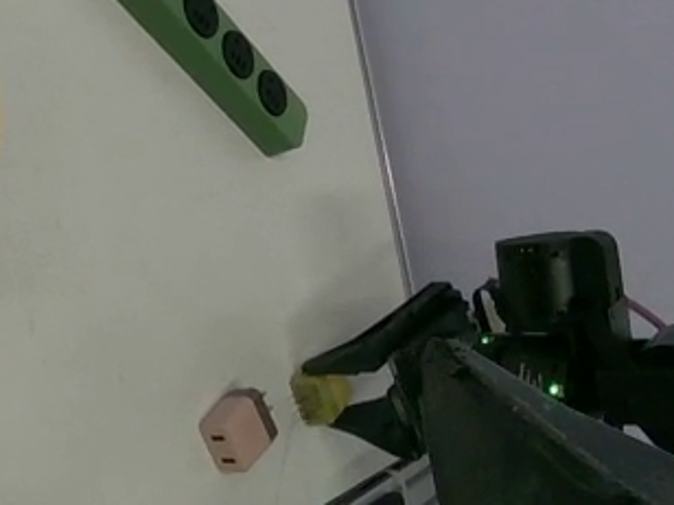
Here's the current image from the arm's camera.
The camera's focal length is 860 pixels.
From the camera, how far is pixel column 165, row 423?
53.9 centimeters
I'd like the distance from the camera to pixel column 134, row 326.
52.9 centimeters
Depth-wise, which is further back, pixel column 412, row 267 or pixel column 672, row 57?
Pixel column 412, row 267
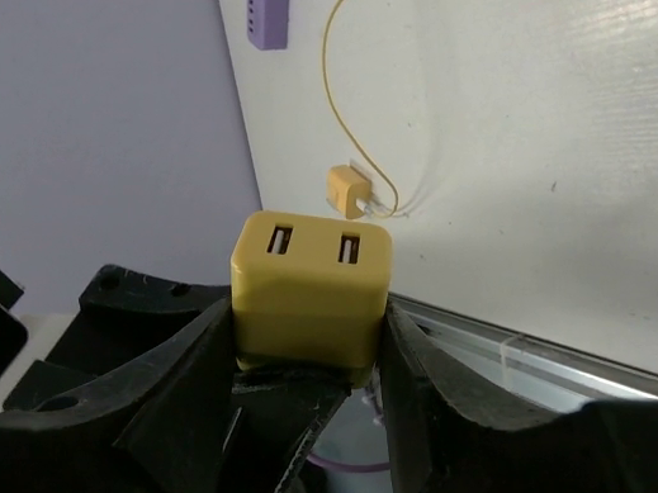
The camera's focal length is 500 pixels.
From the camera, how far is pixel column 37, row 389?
17.1 centimeters
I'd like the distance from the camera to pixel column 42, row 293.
68.4 centimeters
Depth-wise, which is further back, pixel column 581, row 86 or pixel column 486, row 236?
Pixel column 486, row 236
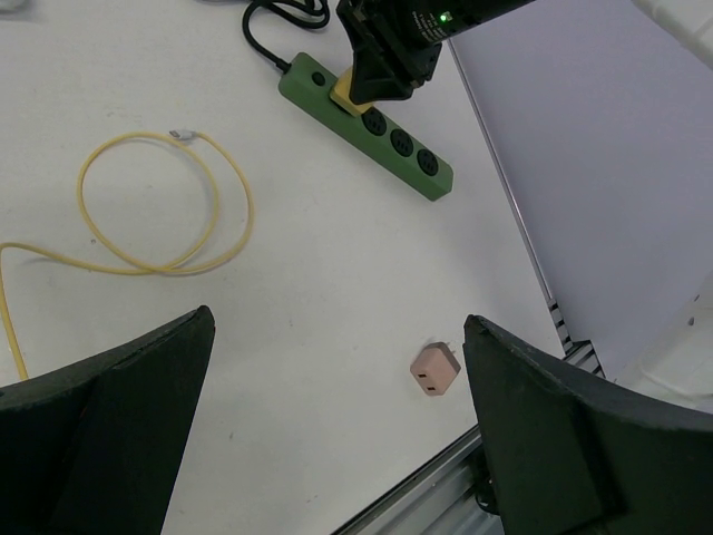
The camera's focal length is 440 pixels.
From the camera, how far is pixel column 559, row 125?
70.7 centimeters
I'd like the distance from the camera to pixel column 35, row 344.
27.8 centimeters
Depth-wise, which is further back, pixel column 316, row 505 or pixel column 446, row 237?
Pixel column 446, row 237
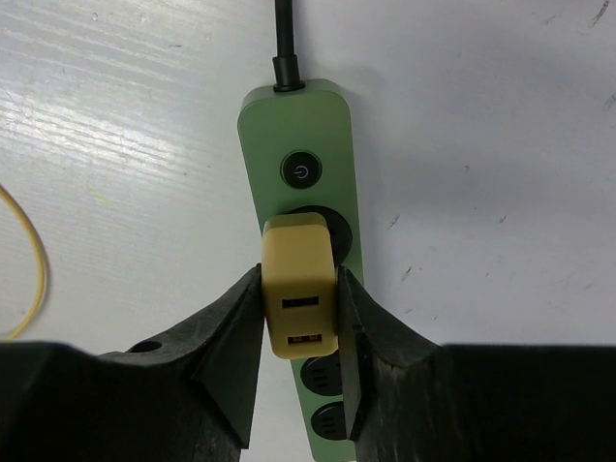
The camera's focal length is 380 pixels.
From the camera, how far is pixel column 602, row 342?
26.3 centimeters
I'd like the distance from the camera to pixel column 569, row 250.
22.1 centimeters
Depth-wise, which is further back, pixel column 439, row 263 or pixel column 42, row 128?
Pixel column 439, row 263
